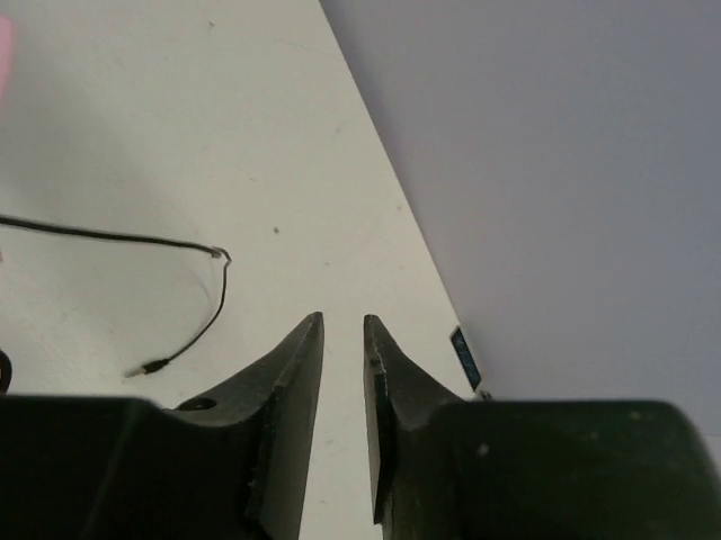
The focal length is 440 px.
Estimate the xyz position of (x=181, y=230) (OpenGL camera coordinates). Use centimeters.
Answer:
(-15.6, 4.1, -38.4)

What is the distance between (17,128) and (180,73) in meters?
0.144

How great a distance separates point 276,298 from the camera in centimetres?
44.7

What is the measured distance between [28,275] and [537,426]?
0.364 m

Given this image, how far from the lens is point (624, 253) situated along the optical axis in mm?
495

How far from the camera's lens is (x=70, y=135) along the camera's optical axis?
0.329 meters

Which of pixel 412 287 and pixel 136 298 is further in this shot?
pixel 412 287

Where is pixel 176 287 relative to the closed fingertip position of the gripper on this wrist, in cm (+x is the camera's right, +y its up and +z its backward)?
(-15.1, 0.7, -22.6)

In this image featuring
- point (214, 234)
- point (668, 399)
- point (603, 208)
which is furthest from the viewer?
point (668, 399)

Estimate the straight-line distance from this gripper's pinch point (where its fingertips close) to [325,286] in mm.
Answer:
347

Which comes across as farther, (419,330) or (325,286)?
(419,330)

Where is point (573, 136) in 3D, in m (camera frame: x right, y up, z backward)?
(0.225, 0.148, -0.462)

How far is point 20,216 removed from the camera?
303mm

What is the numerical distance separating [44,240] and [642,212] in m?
0.547

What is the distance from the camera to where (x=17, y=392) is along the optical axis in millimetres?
293

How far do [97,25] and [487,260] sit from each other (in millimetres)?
496

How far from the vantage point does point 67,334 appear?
315 mm

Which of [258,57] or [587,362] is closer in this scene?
[258,57]

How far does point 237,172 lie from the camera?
0.428m

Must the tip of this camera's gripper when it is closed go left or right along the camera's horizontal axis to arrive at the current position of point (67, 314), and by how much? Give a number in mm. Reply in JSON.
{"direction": "left", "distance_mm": 207}

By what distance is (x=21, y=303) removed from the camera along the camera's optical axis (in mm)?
299

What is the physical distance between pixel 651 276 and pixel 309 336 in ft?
1.628

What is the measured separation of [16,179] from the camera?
0.303 metres

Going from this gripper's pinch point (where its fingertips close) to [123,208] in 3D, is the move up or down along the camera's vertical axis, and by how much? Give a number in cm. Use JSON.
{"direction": "up", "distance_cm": 7.1}

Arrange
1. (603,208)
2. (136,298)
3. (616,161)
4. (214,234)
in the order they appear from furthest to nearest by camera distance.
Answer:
1. (603,208)
2. (616,161)
3. (214,234)
4. (136,298)

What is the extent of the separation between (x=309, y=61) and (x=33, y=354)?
1.332 feet

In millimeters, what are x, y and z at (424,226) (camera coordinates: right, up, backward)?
(91, 72, -636)
